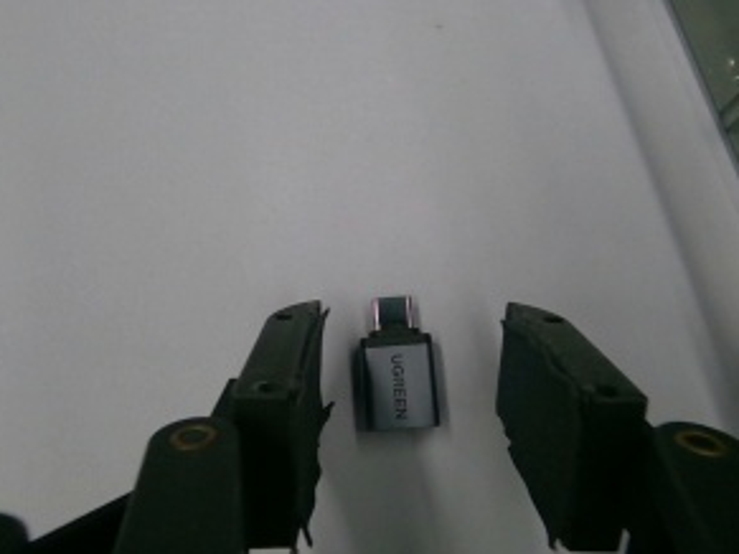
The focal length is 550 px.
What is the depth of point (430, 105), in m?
0.127
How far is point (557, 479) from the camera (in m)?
0.073
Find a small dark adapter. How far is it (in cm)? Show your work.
Location: (397, 382)
Edge pixels: (398, 298), (398, 428)
Apparent size = 428 - 298 = 130 px
Physical size ≈ 2.6 cm
Depth = focal length * physical size / apparent size = 550 * 2.6 / 130 = 11.0 cm
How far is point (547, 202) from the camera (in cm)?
12.1
